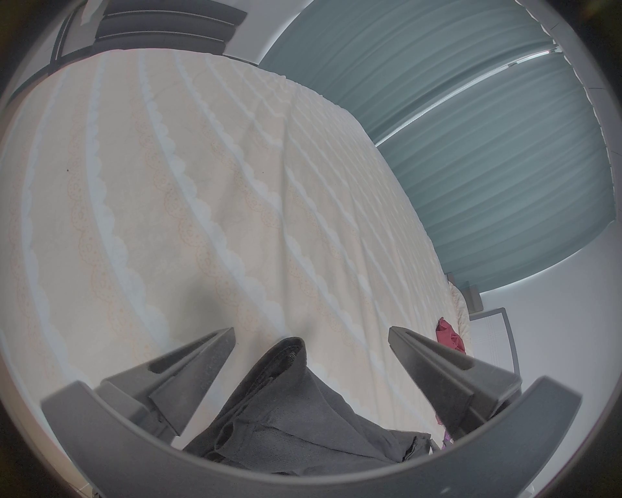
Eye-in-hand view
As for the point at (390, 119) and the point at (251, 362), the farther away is the point at (390, 119).
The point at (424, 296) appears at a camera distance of 50.6cm.
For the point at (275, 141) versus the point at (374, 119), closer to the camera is the point at (275, 141).
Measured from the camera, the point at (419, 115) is 92.6cm away.
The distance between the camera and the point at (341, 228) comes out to 27.8cm.
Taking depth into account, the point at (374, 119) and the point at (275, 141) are 137.3cm apart.
